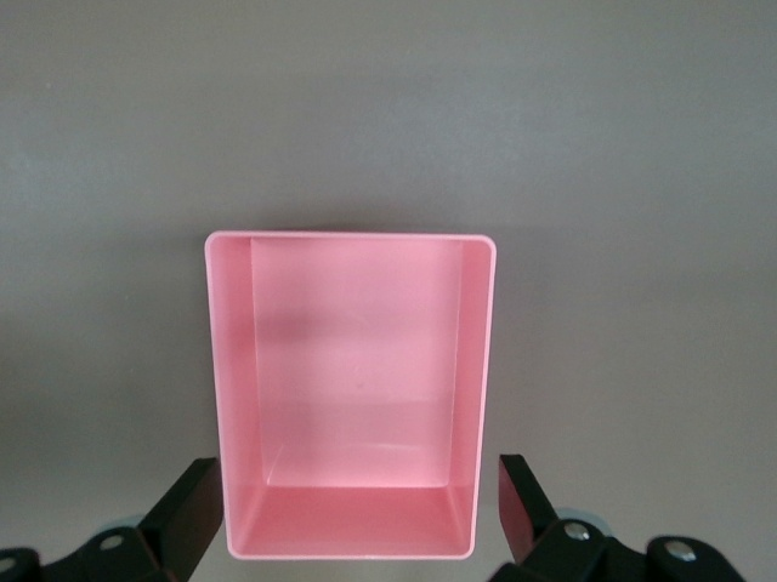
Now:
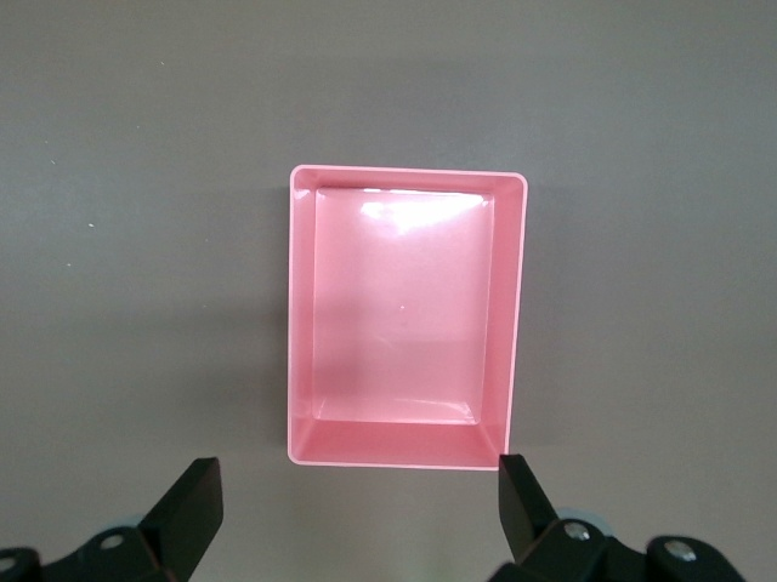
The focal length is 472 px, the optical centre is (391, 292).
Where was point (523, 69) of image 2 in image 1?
[496, 85]
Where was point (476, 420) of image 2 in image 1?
[444, 481]
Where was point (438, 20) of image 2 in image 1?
[389, 23]
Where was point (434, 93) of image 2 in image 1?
[385, 118]
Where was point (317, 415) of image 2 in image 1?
[267, 480]
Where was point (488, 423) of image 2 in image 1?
[457, 485]
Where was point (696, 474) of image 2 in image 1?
[681, 527]
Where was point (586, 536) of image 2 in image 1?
on the gripper
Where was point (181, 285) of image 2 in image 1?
[99, 349]
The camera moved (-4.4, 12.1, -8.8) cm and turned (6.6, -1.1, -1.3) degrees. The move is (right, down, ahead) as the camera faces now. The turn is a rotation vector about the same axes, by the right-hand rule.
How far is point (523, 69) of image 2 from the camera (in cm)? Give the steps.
Match in image 1: (496, 85)
Lens distortion: small
Without the rotation = (496, 85) rotated by (-6.6, 1.1, 1.3) degrees = (505, 149)
Parallax in y = 149 - 69 = 80 px
Pixels from centre = 149 - 292 = -143 px
Depth = (focal length × move down - pixels from centre × move ahead) / parallax = (472 × 12.1 - (-143) × (-8.8)) / 80 = (5711.2 - 1258.4) / 80 = 4452.8 / 80 = 55.7 cm
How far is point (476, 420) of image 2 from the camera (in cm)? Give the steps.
Match in image 1: (444, 481)
Lens distortion: small
Without the rotation = (444, 481) rotated by (-6.6, 1.1, 1.3) degrees = (451, 549)
Parallax in y = 549 - 420 = 129 px
Pixels from centre = 549 - 292 = 257 px
Depth = (focal length × move down - pixels from centre × move ahead) / parallax = (472 × 12.1 - 257 × (-8.8)) / 129 = (5711.2 - (-2261.6)) / 129 = 7972.8 / 129 = 61.8 cm
